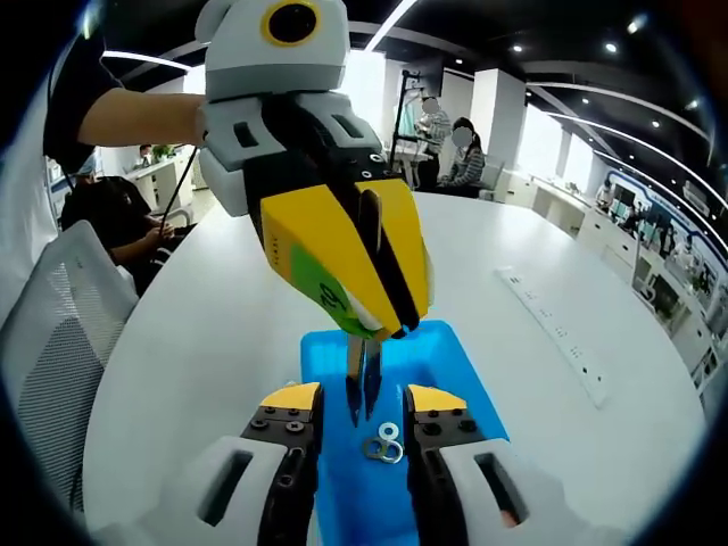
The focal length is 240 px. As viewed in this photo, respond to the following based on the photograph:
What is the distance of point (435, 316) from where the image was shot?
0.28 meters

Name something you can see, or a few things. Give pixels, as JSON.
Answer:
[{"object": "container", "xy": [364, 501]}, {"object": "tweezers", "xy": [362, 386]}]

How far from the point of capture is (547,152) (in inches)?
134.28

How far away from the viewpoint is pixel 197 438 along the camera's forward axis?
12.5 cm

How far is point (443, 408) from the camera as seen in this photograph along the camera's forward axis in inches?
3.22

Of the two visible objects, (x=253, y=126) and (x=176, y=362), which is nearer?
(x=253, y=126)

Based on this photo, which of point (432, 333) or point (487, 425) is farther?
point (432, 333)

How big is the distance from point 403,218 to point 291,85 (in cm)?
9.5

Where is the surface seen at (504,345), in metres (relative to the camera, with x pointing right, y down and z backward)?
(0.164, 0.078, -0.242)

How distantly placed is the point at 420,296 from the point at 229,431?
186 mm

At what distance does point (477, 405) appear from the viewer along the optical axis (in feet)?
0.47

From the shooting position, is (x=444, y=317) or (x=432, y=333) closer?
(x=432, y=333)

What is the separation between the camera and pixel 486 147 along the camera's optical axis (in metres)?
3.13

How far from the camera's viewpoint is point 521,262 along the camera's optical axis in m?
0.42

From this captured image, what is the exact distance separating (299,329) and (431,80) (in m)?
1.85

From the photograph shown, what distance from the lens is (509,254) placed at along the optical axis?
0.44 metres

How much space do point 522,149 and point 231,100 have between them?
5062 millimetres

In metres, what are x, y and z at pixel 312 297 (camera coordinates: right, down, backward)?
(-0.016, 0.006, -0.071)
